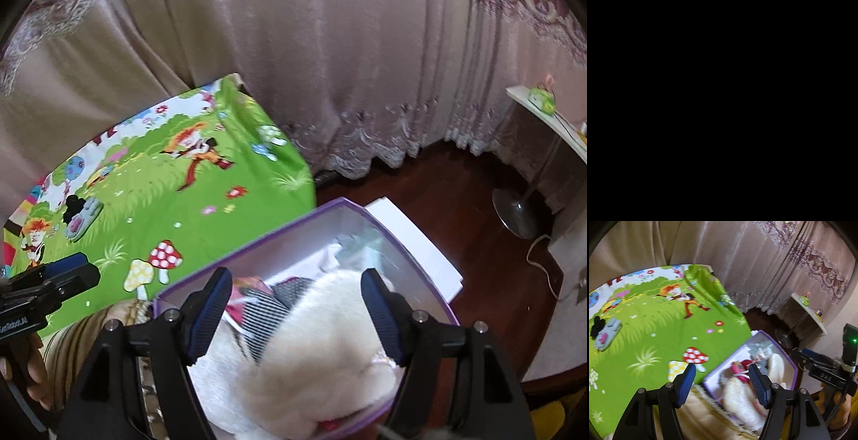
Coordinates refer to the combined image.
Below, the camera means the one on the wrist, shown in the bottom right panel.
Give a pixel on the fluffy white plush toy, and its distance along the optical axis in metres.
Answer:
(775,366), 0.281 metres

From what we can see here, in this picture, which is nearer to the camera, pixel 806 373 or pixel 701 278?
pixel 701 278

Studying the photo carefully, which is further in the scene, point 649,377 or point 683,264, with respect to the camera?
point 683,264

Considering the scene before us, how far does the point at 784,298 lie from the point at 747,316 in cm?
72.9

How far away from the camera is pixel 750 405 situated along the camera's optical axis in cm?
21.5

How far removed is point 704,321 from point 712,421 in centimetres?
28.8

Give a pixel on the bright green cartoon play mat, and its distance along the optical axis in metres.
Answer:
(656, 325), 0.264 metres

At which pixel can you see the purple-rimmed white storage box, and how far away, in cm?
(793, 367), 34.2 cm

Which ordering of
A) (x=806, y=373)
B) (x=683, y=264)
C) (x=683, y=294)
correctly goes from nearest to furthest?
1. (x=683, y=294)
2. (x=683, y=264)
3. (x=806, y=373)

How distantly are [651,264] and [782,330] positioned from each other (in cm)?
193.8

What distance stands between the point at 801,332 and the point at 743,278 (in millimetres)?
1504

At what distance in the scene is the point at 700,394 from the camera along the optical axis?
18.2 centimetres

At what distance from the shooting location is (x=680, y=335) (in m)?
0.273

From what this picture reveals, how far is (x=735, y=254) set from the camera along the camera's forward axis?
22.26 inches

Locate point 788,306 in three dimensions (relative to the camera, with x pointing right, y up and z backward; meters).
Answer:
(1.166, 0.538, -1.483)

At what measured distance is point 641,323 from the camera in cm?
25.0

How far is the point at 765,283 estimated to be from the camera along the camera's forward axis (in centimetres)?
122.3

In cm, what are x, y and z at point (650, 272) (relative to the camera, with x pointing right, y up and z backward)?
(-40.3, 37.2, -39.8)

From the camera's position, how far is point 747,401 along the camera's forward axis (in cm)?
22.1

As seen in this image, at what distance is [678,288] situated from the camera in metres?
0.420
